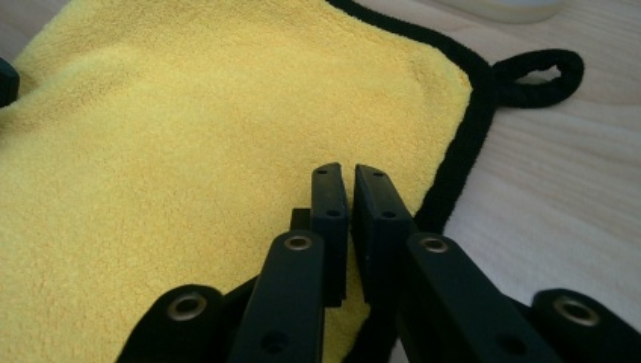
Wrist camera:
(1) between the table near (558,197) and pixel (259,47) which is further from camera
Not visible? Then just say "missing".
Solution: pixel (259,47)
(2) Pixel (381,310) is how far from the camera in m?
Solution: about 0.082 m
(3) Can you tell how far pixel (53,226) is from the camera in m?
Solution: about 0.096 m
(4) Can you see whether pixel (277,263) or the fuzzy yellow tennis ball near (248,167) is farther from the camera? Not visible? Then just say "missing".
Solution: missing
